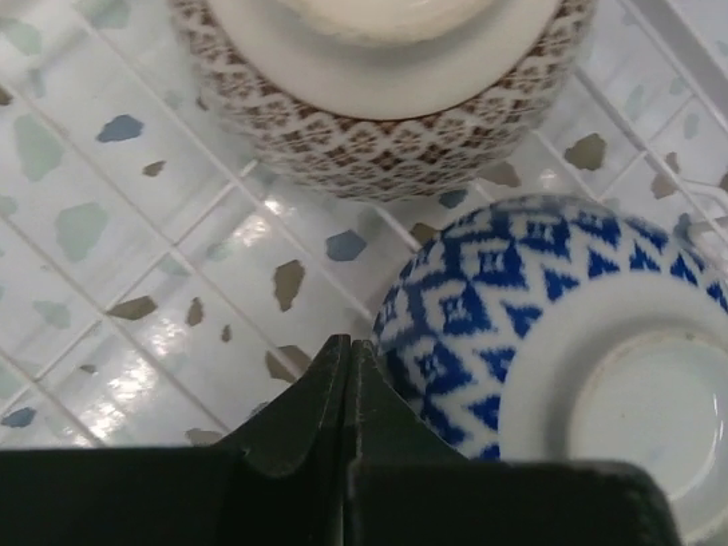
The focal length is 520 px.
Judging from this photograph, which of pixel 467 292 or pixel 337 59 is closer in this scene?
pixel 337 59

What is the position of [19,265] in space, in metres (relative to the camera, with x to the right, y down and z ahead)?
(-0.122, -0.003, 0.186)

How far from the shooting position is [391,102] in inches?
3.82

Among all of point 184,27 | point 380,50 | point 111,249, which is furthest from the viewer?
point 111,249

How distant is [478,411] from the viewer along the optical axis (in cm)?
11.4

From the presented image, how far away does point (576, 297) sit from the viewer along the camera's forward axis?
0.110 m

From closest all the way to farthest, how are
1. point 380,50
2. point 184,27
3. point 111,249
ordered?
1. point 380,50
2. point 184,27
3. point 111,249

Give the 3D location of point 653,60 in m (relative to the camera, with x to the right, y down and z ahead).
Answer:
(0.124, -0.090, 0.215)

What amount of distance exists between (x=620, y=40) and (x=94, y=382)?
24.8cm

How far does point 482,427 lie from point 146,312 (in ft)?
0.437

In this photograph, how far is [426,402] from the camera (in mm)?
124

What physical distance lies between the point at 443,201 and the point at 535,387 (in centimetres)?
11.0

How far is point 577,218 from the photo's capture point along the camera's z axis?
12.3 cm

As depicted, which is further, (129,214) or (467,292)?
(129,214)

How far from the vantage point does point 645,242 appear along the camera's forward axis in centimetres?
11.8

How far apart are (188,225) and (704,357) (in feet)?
0.541

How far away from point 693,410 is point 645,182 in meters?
0.140

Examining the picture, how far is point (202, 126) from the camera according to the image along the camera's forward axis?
7.58 inches

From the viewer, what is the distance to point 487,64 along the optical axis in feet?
0.307

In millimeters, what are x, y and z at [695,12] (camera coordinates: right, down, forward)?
(143, -113, 217)

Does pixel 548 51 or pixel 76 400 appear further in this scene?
pixel 76 400

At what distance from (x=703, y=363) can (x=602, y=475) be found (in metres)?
0.088

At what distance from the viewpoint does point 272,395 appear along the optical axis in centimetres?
20.0
